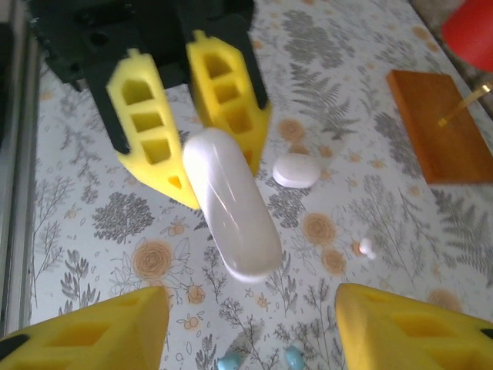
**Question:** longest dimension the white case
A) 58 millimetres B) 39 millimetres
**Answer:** A)

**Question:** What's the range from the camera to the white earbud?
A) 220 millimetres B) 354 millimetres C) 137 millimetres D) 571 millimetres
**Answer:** B)

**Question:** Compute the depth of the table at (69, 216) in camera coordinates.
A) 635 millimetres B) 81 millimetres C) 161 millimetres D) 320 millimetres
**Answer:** D)

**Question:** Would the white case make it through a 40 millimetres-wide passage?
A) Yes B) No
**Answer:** A)

